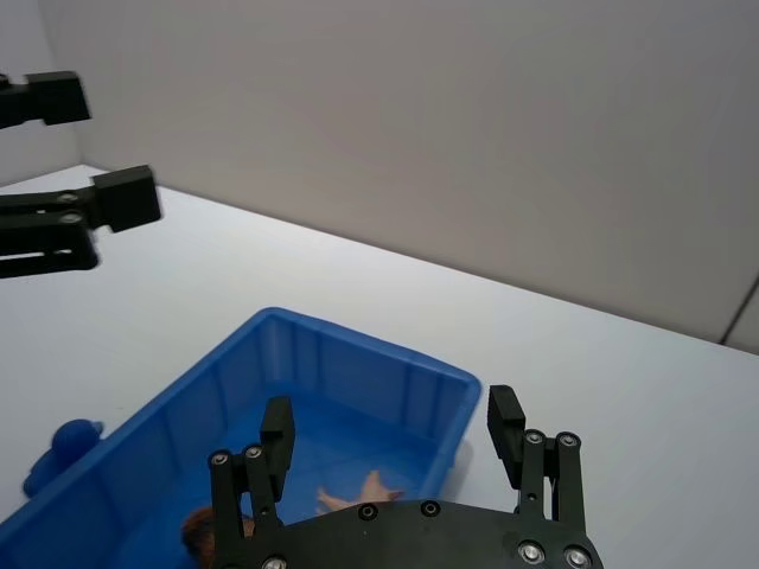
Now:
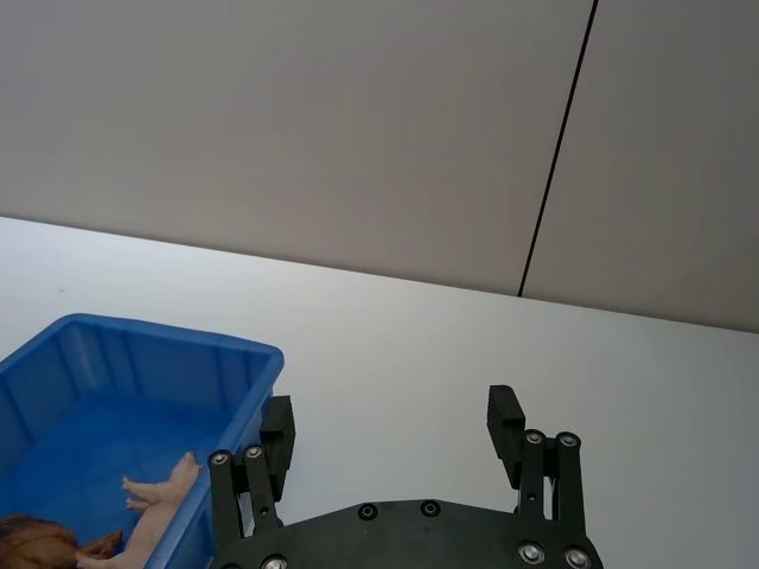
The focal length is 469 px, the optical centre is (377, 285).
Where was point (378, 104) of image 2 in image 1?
[591, 114]
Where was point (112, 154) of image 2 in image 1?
[297, 147]
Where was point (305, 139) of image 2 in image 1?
[497, 146]
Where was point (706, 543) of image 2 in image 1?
out of view
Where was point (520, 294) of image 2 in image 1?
[721, 341]
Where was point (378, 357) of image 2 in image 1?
[559, 394]
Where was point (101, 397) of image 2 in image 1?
[283, 391]
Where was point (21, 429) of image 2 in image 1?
[221, 413]
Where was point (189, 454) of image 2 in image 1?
[375, 473]
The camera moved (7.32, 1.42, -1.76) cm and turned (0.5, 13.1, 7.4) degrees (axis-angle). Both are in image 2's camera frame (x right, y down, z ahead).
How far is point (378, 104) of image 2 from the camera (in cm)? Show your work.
Same point in image 1: (591, 114)
Lens distortion: small
Without the rotation = (591, 114) rotated by (-0.5, -13.1, -7.4) degrees = (450, 112)
Parallax in x = 450 - 378 = 72 px
Pixels from centre = 450 - 377 = 73 px
Depth = (focal length × move right - pixels from centre × move ahead) / parallax = (469 × 7.32 - 73 × (-1.76)) / 72 = (3433.08 - (-128.48)) / 72 = 3561.56 / 72 = 49.5 cm
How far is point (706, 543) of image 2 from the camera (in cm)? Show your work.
Same point in image 1: out of view, so can't triangulate
Depth ≈ 31.0 cm
